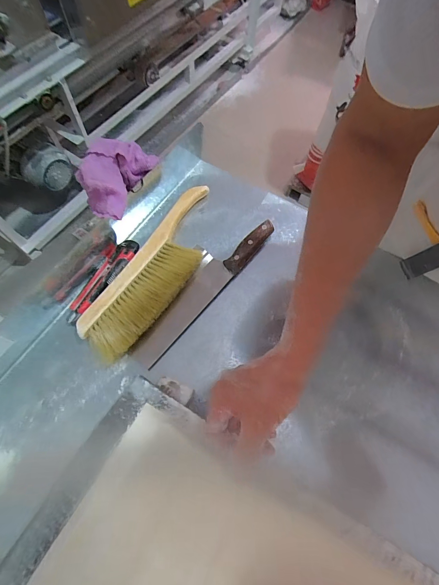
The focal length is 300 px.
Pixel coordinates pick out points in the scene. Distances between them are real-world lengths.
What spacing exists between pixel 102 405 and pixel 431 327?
0.531 metres

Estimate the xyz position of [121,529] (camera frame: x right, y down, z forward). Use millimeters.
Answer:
(-99, 241, 306)

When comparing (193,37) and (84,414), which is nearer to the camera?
(84,414)

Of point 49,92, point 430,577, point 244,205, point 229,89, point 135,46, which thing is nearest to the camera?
point 430,577

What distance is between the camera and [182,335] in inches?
18.25

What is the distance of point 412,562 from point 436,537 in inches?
2.81

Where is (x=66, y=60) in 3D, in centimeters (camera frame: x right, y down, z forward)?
(-51.6, -78.2, 101.5)

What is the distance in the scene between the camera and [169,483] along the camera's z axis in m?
0.336

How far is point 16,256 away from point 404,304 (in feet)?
5.430

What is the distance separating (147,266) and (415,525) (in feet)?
1.704

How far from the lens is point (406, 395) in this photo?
1.468 feet

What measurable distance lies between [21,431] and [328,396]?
42.4 cm

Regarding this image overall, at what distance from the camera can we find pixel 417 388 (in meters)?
0.454

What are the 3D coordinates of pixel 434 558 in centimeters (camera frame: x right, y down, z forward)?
(27.0, 33.5, 37.9)

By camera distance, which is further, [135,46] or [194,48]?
[194,48]

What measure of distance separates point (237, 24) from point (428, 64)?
2416 mm

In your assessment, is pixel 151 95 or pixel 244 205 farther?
pixel 151 95

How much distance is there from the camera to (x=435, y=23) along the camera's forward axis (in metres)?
0.185

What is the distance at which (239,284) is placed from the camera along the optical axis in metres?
0.512

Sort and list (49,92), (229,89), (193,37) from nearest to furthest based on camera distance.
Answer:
1. (49,92)
2. (193,37)
3. (229,89)

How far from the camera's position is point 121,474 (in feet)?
1.111

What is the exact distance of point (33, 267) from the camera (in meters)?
0.660

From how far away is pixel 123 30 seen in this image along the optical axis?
1.272 meters
